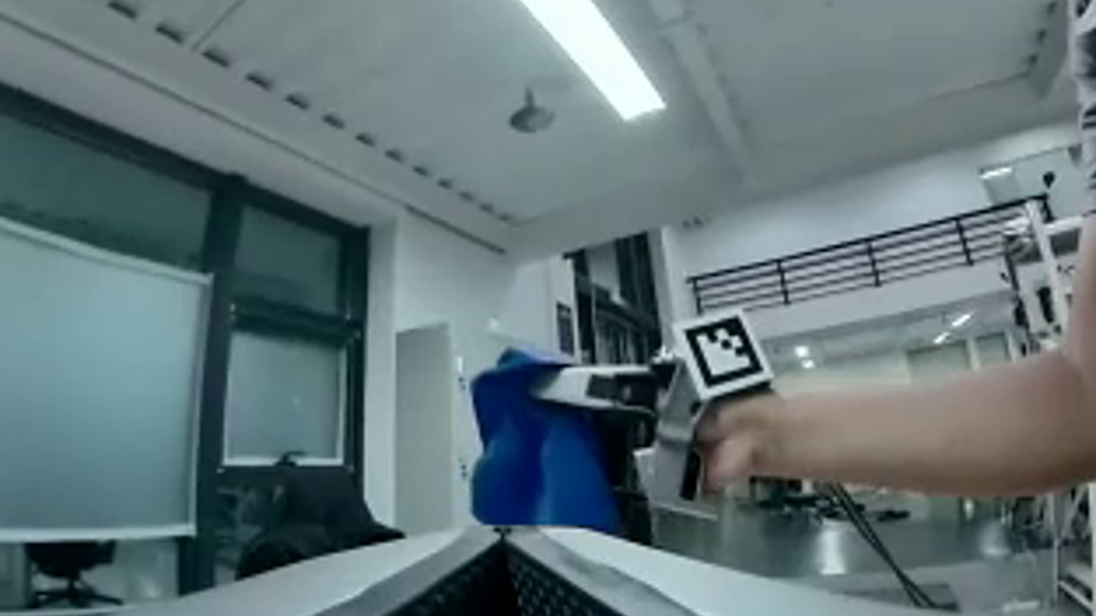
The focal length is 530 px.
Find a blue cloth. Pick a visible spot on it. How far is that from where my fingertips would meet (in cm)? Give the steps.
Where the fingertips would meet: pixel (534, 519), depth ≈ 11.0 cm
Blue cloth: pixel (537, 474), depth ≈ 41.6 cm
Ahead = object depth - fingertip depth = 41.6 - 11.0 = 30.6 cm
Right of the fingertips ≈ 2.4 cm
Down from the fingertips ≈ 10.9 cm
Total distance = √(ahead² + right² + down²) = √(30.6² + 2.4² + 10.9²) = 32.6 cm
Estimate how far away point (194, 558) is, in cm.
210.9
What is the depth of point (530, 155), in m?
3.309
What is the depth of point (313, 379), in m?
2.921
